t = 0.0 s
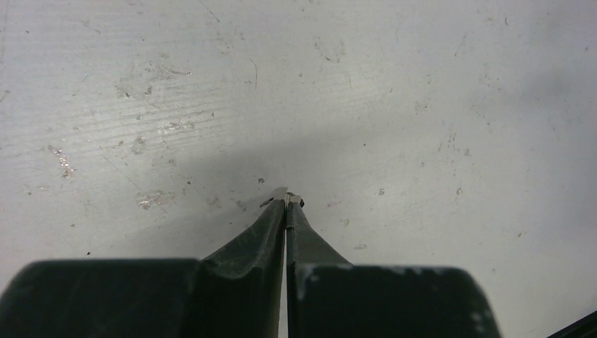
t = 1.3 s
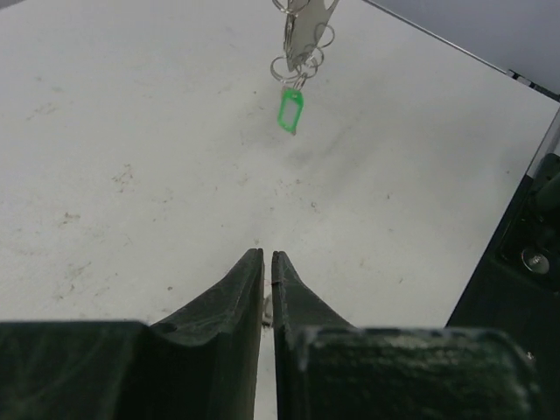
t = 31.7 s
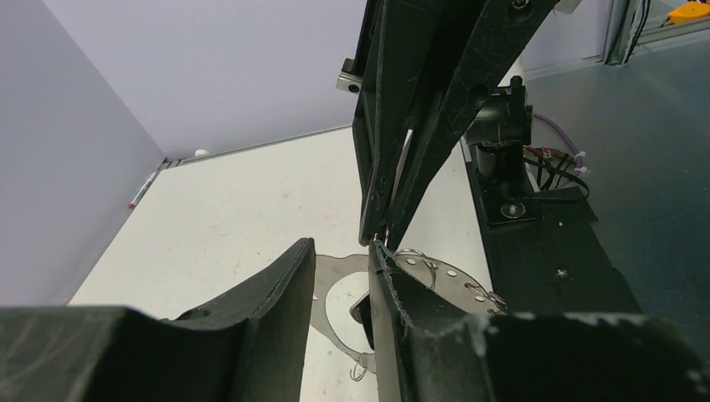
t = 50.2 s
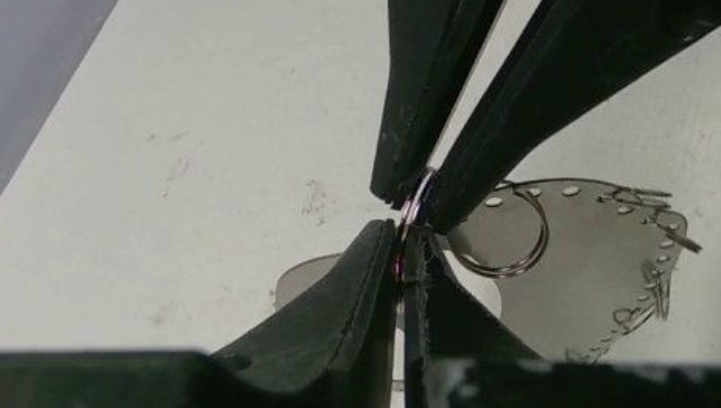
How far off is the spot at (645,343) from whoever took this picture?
approx. 32.7 cm
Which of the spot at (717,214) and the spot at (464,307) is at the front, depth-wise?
the spot at (464,307)
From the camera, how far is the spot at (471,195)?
approx. 12.8 cm
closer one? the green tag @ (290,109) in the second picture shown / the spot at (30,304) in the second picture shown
the spot at (30,304) in the second picture shown
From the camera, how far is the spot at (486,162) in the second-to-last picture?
approx. 49.5 cm
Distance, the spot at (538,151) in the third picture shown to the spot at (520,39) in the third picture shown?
approx. 47.9 cm
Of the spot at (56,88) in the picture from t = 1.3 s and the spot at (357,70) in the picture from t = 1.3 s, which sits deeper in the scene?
the spot at (357,70) in the picture from t = 1.3 s
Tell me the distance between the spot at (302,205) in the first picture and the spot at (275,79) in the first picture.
approx. 8.7 cm
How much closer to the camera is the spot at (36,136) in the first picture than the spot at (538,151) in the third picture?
39.1 cm
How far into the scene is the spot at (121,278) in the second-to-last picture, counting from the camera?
approx. 63.9 cm
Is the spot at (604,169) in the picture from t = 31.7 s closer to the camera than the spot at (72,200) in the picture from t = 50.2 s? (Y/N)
Y
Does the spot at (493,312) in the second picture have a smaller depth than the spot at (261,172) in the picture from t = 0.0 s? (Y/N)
N
